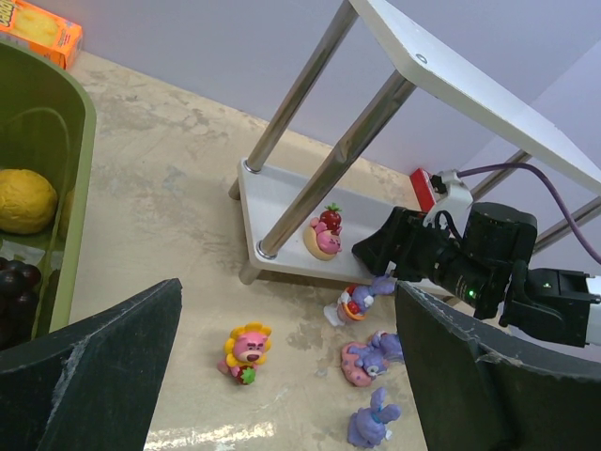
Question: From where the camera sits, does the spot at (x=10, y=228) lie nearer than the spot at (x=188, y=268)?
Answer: Yes.

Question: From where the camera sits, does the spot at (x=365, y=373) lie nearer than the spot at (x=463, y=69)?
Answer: No.

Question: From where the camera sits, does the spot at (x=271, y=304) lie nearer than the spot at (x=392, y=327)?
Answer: Yes.

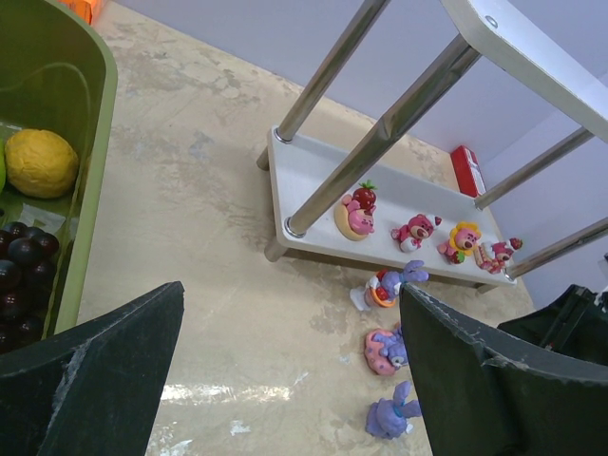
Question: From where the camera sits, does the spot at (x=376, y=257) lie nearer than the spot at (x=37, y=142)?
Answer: No.

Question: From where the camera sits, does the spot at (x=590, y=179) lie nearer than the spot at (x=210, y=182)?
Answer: No.

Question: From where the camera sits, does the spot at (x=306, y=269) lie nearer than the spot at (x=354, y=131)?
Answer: Yes.

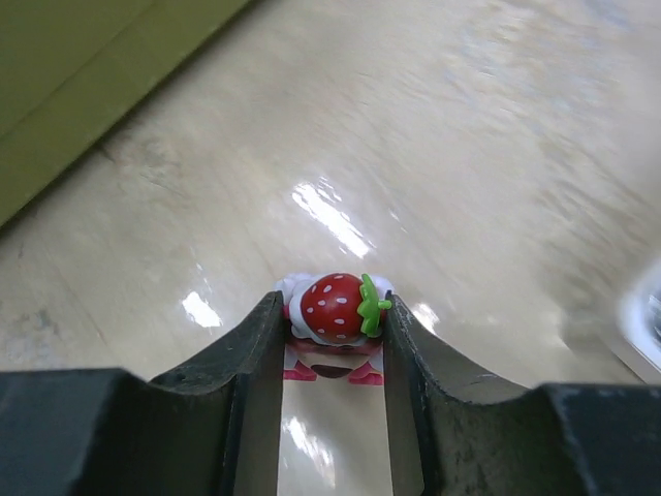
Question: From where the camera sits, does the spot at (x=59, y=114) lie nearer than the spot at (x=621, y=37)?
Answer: Yes.

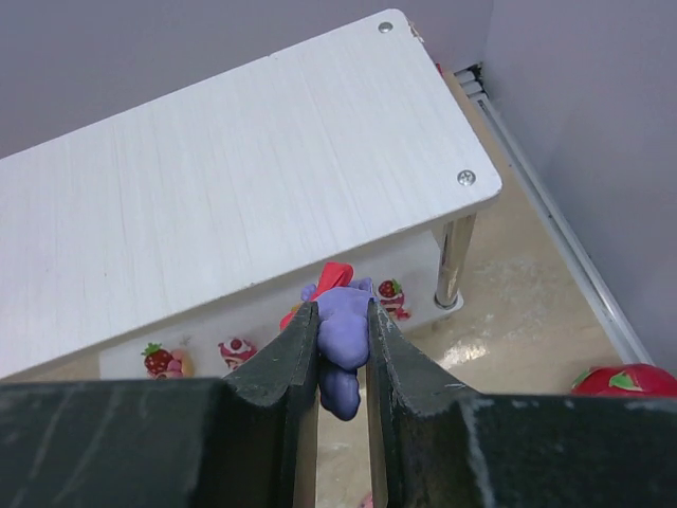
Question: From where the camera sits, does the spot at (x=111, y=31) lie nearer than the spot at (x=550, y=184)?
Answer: Yes.

